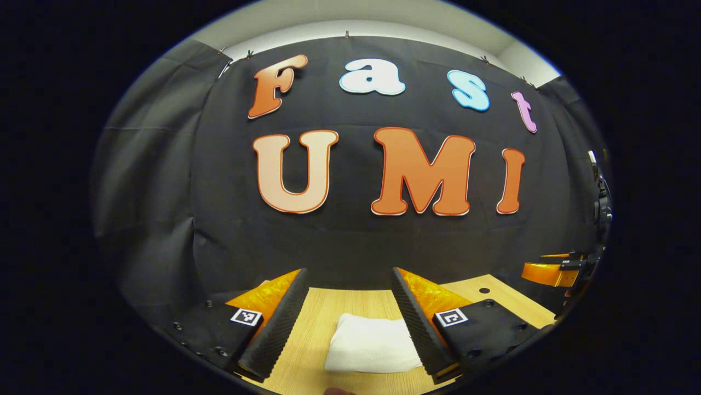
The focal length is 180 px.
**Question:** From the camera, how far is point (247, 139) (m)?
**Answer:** Close to 0.546 metres.

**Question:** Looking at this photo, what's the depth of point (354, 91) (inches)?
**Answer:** It's roughly 19.0 inches from the lens.

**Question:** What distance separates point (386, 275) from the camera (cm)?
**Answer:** I'd say 59.5 centimetres.

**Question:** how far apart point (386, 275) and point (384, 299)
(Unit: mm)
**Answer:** It's about 139 millimetres.

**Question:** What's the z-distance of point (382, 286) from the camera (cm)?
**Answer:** 61.2 centimetres.

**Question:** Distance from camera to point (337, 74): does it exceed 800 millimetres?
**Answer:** no

